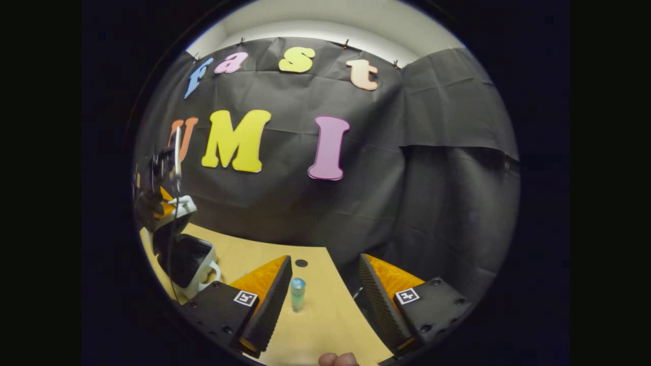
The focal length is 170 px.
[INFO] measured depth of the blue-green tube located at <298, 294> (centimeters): 27.2
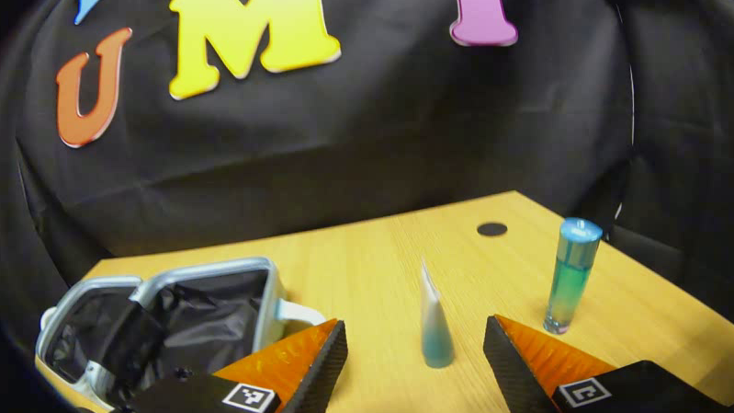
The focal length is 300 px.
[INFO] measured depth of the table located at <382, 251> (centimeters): 48.0
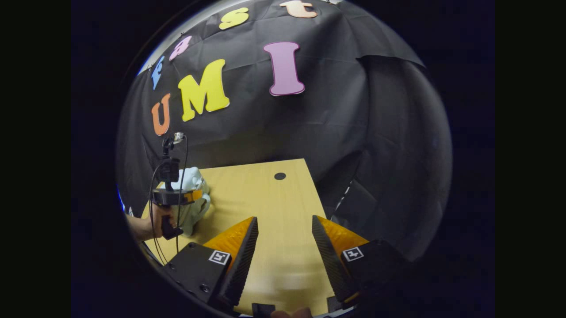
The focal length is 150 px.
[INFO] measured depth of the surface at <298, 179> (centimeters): 59.9
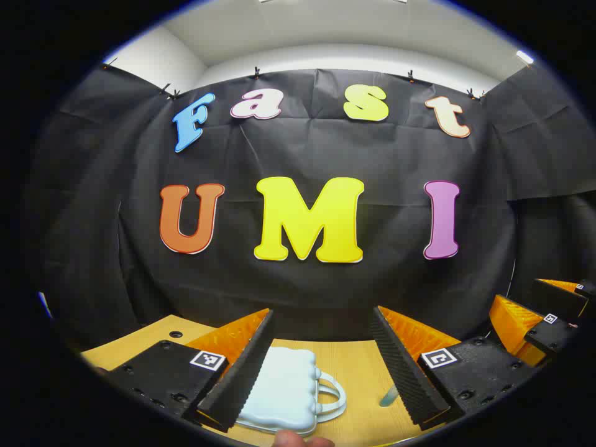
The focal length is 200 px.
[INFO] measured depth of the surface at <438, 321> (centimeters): 51.9
